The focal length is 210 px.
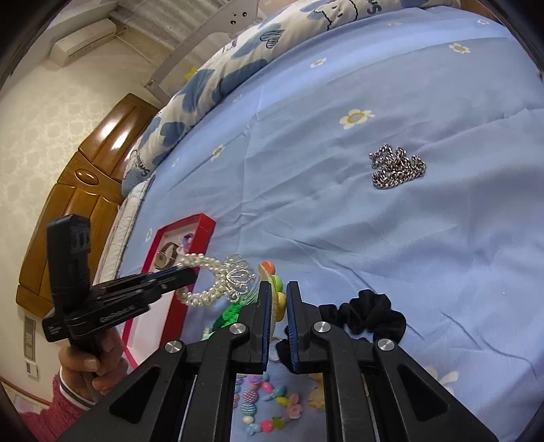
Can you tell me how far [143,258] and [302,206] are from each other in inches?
18.92

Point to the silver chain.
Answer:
(396, 167)

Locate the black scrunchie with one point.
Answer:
[370,316]

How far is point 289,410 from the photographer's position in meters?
0.12

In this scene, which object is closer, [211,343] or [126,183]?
[211,343]

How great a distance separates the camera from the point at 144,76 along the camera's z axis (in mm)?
1135

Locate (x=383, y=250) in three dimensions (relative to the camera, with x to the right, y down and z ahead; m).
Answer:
(0.080, 0.012, 0.144)

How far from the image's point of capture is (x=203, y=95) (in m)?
0.68

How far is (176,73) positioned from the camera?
114.3 centimetres

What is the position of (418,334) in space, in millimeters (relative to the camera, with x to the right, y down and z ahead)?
(90, 64, 99)

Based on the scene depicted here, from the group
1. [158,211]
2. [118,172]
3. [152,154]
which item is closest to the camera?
[158,211]

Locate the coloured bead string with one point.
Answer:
(265, 404)

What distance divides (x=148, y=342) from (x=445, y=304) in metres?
0.42

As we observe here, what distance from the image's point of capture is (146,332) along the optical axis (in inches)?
12.13

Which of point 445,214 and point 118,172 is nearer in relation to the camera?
point 445,214

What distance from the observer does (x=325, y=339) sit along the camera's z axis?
0.224 feet

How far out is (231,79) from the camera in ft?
2.03

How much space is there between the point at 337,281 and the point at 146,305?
6.22 inches

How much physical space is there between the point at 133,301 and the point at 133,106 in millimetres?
1838

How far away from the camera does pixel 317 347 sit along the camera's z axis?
0.224 feet
